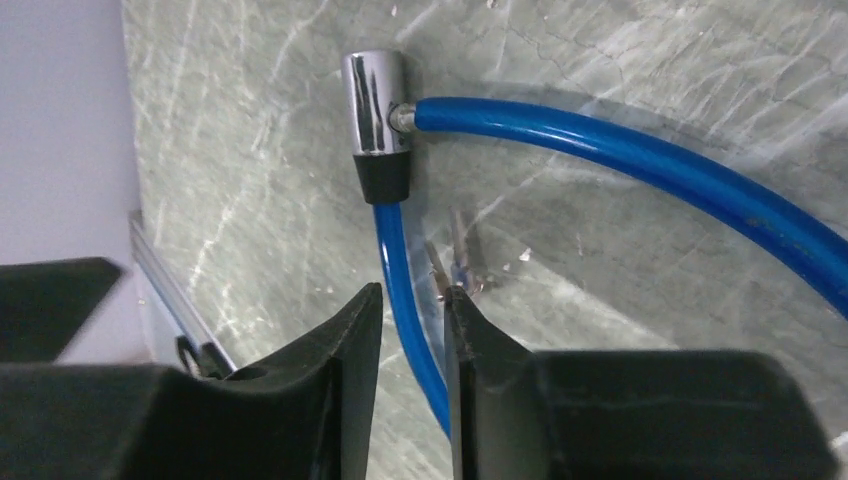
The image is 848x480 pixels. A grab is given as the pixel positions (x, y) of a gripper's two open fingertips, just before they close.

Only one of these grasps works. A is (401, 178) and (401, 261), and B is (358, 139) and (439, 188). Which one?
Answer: B

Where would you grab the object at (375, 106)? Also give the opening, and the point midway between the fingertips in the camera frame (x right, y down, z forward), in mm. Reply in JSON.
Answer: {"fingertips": [[370, 212], [435, 232]], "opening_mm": 41, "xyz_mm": [-14, -7, 200]}

